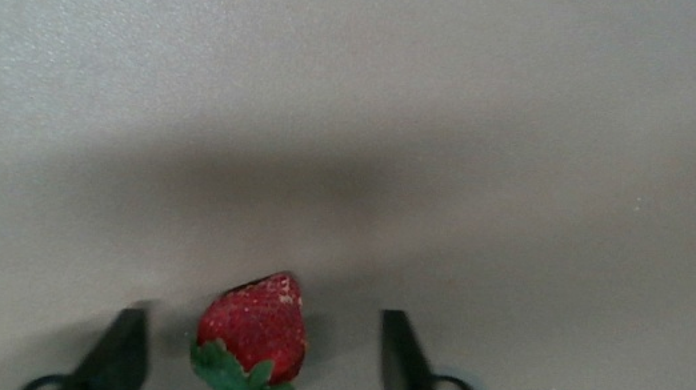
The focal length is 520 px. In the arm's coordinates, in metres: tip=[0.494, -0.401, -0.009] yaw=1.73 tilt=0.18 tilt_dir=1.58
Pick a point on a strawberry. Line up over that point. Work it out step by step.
Strawberry: pixel (248, 349)
Spot straight below the gripper: (263, 331)
Gap right in the image: about -0.006 m
Gap up in the image: about 0.007 m, ignoring height (the point only appears below the landing spot because of the viewpoint)
Image right, in the arm's axes = (cos(yaw), sin(yaw)) = (cos(1.73), sin(1.73)) = (-0.159, 0.987)
Image up, in the arm's axes = (-sin(yaw), cos(yaw)) = (-0.987, -0.159)
Move = gap right * image right + gap up * image up = -0.006 * (-0.159, 0.987) + 0.007 * (-0.987, -0.159) = (-0.006, -0.007) m
New position = tip + move = (0.494, -0.401) + (-0.006, -0.007) = (0.488, -0.408) m
Distance to move = sqrt((-0.006)^2 + (-0.007)^2) = 0.009 m
Lined up to begin with (within 0.02 m)? 0.009 < 0.02, so yes
